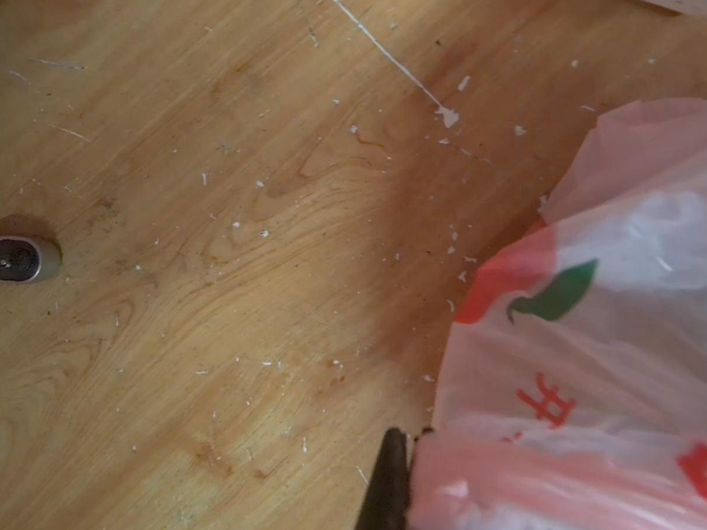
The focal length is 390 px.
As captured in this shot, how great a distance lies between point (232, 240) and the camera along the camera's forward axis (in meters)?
0.248

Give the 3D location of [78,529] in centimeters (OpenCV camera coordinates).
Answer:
(-16.4, 14.9, 28.3)

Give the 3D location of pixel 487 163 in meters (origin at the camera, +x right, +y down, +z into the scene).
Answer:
(0.081, -0.058, 0.224)

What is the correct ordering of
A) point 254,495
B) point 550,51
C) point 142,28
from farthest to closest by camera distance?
point 254,495 → point 142,28 → point 550,51

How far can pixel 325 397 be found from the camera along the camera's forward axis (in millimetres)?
255

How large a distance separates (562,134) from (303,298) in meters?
0.181

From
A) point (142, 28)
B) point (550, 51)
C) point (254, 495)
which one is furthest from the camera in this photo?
point (254, 495)

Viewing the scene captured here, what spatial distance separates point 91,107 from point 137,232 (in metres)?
0.072

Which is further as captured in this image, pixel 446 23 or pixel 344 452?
pixel 344 452

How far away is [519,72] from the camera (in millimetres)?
214

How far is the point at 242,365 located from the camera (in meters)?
0.258

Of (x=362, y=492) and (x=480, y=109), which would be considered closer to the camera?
(x=480, y=109)

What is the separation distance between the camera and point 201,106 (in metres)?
0.239

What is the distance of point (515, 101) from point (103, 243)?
257 mm

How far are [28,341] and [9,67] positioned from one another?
149mm

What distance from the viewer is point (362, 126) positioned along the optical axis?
0.753ft

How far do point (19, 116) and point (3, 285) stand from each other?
93 mm

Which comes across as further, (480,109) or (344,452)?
(344,452)

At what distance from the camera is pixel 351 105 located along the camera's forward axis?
9.00 inches

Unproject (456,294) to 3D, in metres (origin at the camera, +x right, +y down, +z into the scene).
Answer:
(0.064, 0.016, 0.236)

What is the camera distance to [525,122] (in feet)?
0.714

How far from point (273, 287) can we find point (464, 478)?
186mm

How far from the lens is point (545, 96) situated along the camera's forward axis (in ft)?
0.702
